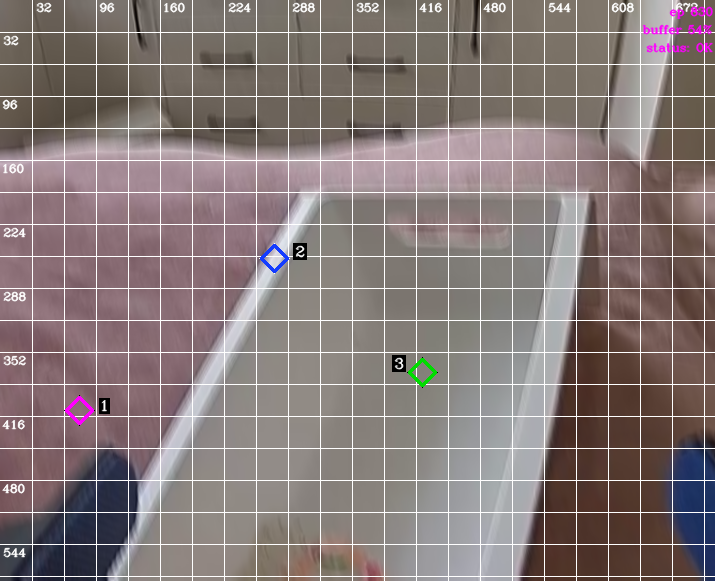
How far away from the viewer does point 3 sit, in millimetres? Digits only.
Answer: 429
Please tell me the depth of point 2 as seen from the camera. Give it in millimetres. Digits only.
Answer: 390
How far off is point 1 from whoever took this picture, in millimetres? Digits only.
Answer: 422
